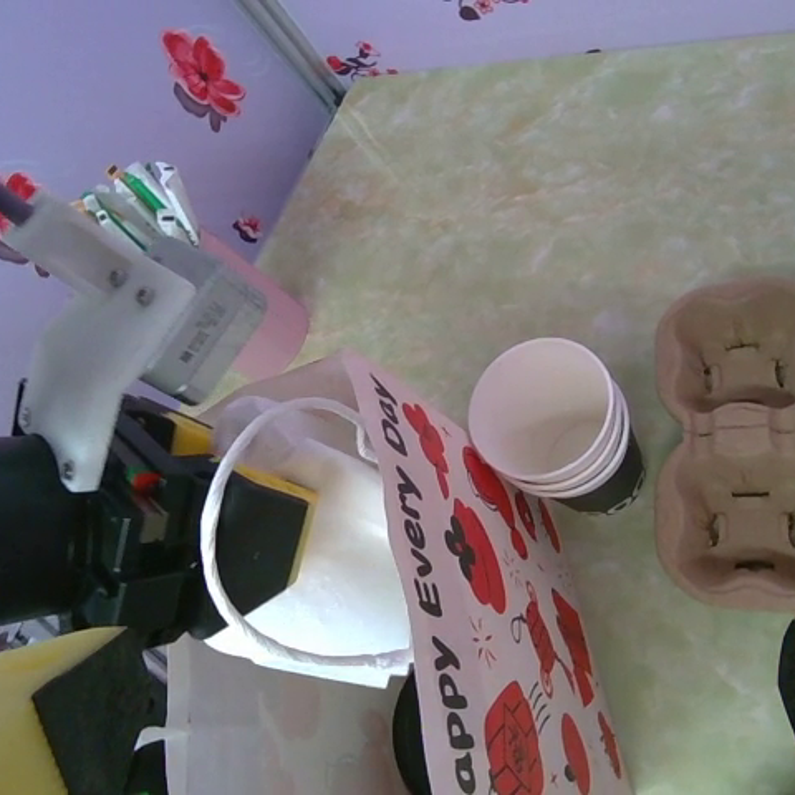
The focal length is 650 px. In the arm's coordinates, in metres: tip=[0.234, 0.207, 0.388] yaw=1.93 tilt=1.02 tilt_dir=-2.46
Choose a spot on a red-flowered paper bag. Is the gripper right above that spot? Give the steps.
Red-flowered paper bag: pixel (487, 597)
Going straight down, the gripper lands at: (763, 723)
Offset right in the picture ≈ -0.085 m
Offset up in the picture ≈ 0.051 m
Picture right, in the arm's axes = (cos(yaw), sin(yaw)) = (cos(1.93), sin(1.93)) = (-0.352, 0.936)
Picture up, in the arm's axes = (-sin(yaw), cos(yaw)) = (-0.936, -0.352)
Move = offset right × picture right + offset up × picture up = -0.085 × (-0.352, 0.936) + 0.051 × (-0.936, -0.352) = (-0.018, -0.098) m
Goal = tip + move = (0.234, 0.207) + (-0.018, -0.098) = (0.216, 0.109) m
Length of the move = √((-0.018)² + (-0.098)²) = 0.100 m
Lined up (within 0.02 m)? 0.100 ≥ 0.02, so no
